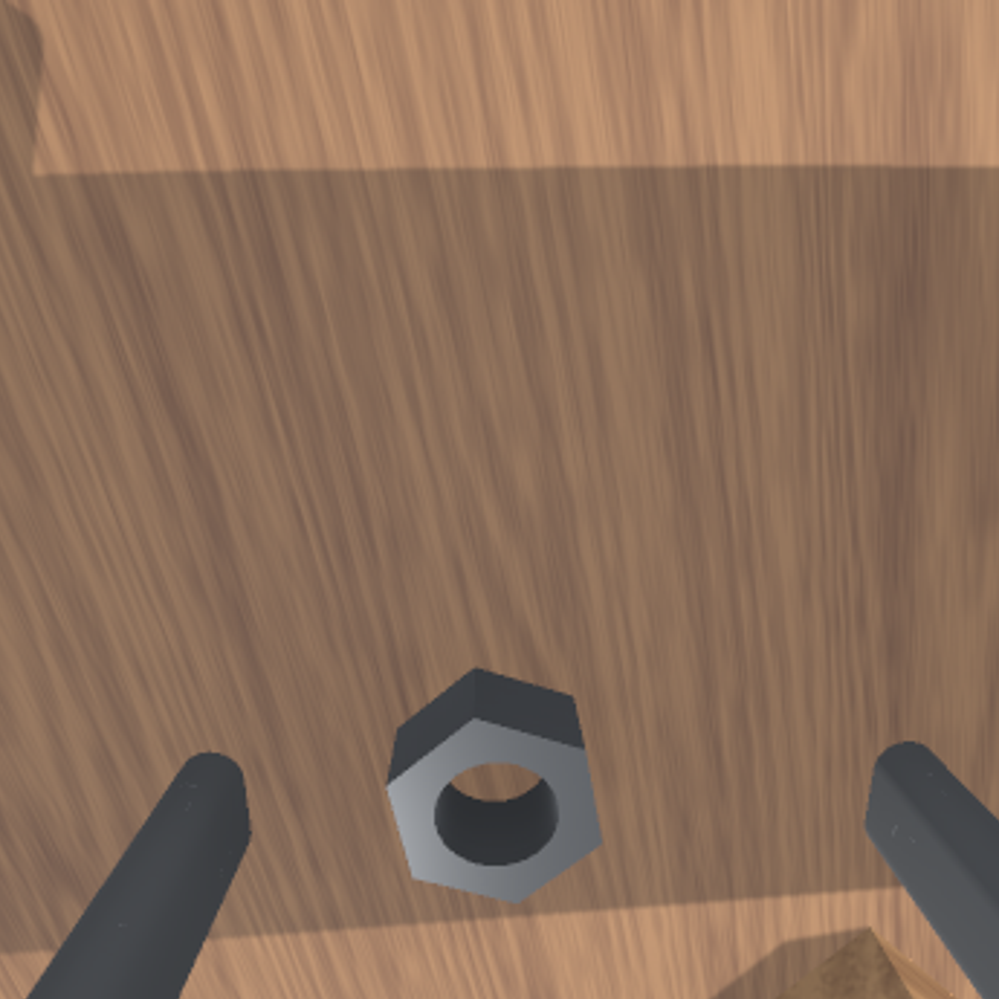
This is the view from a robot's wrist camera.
Figure out the three-component gripper-frame offset to the nut.
For the tool tip to get to the nut, move it 0.5 in to the left, 0.5 in down and 0.3 in forward.
How far does the spot at pixel <522, 919> sit to either side of the jaws?
I need to move sideways to line up with the spot at pixel <522, 919>, and the move is 0.2 in to the left.
Please estimate the fingertips' distance from the spot at pixel <152, 580>.
Right now, the spot at pixel <152, 580> is 3.0 in from the gripper tips.
how far do I still have to push forward to be even with the spot at pixel <522, 919>
Looking down the gripper's axis, the fingertips are behind the spot at pixel <522, 919> by 0.7 in.
